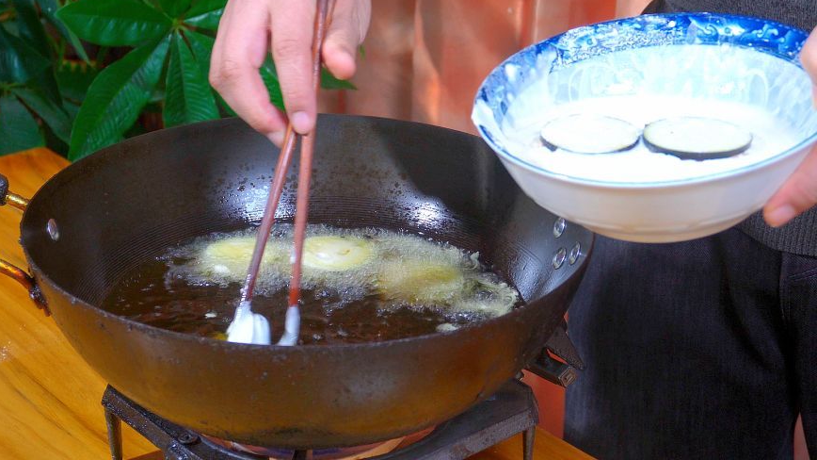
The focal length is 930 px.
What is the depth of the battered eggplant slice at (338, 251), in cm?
98.1
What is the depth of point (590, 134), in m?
0.688
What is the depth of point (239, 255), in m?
0.985
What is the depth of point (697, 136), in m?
0.659
